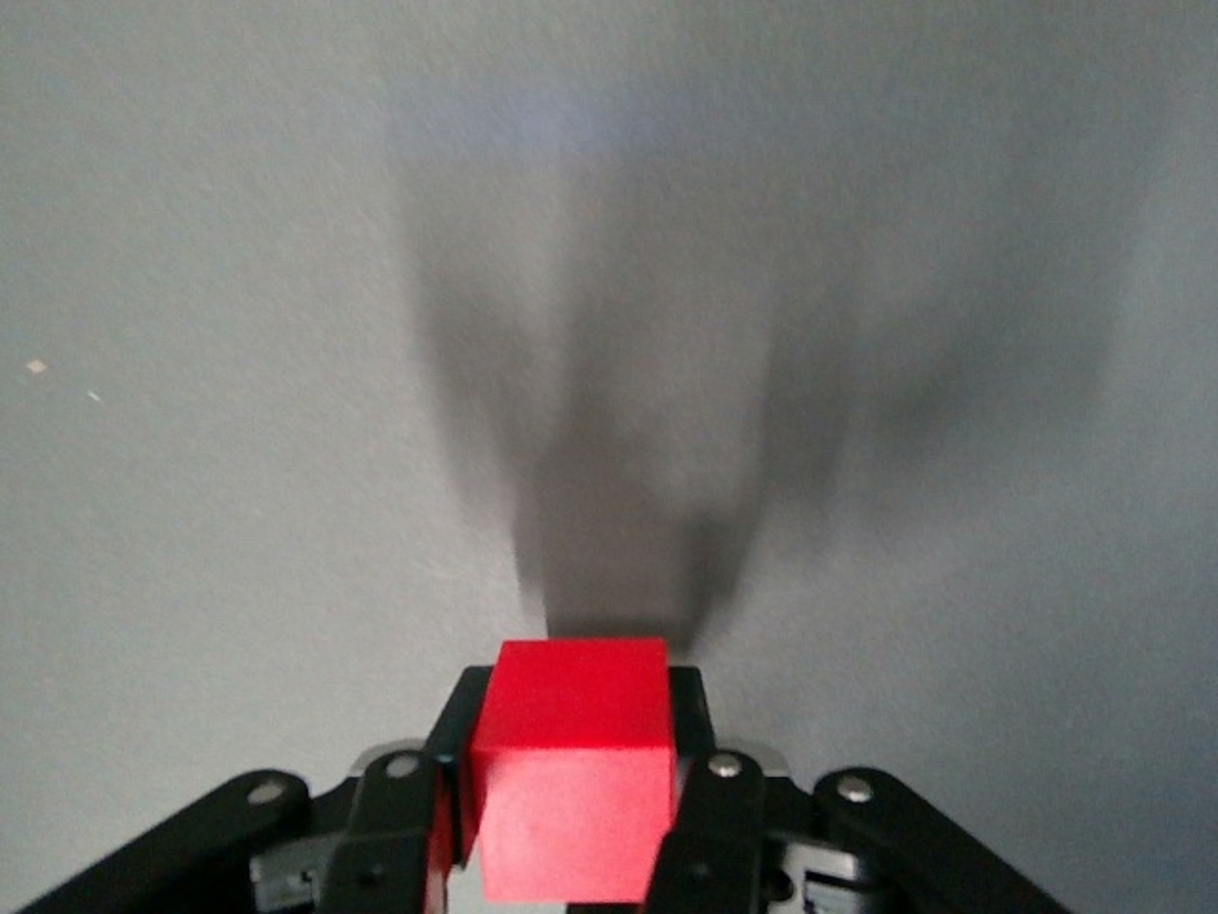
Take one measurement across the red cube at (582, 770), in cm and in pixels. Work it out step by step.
Real size ≈ 3.3 cm
Edges: (473, 773), (673, 769)
Size in pixels = sqrt((673 - 473)^2 + (773 - 769)^2) = 200 px
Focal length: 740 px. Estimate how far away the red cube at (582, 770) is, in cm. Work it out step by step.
Distance = focal length * real size / size in pixels = 740 * 3.3 / 200 = 12.2 cm
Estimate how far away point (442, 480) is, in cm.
16.5
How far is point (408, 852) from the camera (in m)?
0.090
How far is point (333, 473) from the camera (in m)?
0.166
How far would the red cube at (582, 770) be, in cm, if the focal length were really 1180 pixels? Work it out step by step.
Distance = focal length * real size / size in pixels = 1180 * 3.3 / 200 = 19.5 cm
